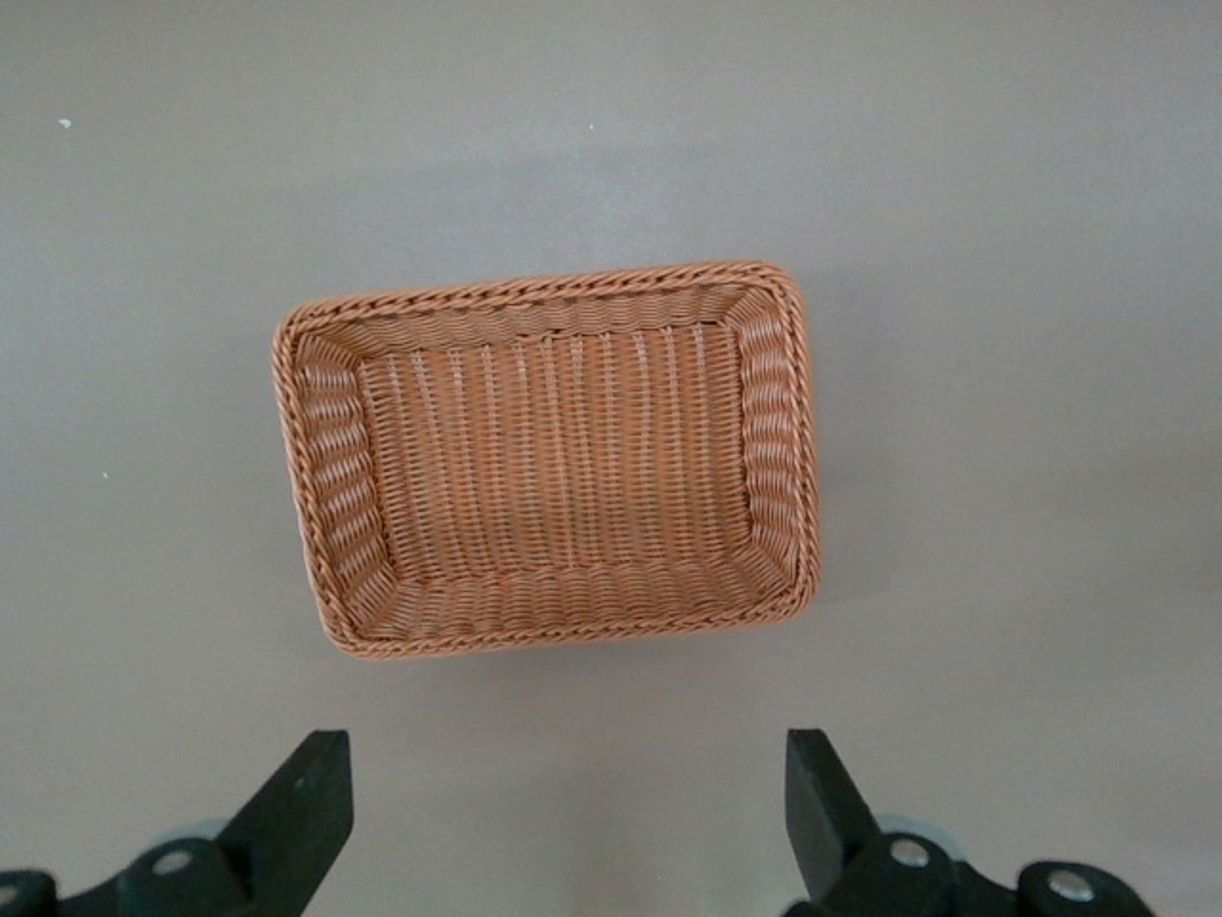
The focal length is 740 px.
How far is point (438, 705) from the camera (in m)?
0.574
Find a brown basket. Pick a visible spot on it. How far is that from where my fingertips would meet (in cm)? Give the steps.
Where the fingertips would meet: at (570, 746), depth ≈ 16.4 cm
Brown basket: at (537, 459), depth ≈ 53.9 cm
Forward = object depth - fingertip depth = 53.9 - 16.4 = 37.5 cm
Right of the fingertips ≈ -4.7 cm
Down from the fingertips ≈ -6.8 cm
Straight-line distance = √(forward² + right² + down²) = √(37.5² + (-4.7)² + (-6.8)²) = 38.4 cm
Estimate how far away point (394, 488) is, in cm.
53.9
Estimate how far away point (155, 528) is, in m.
0.546
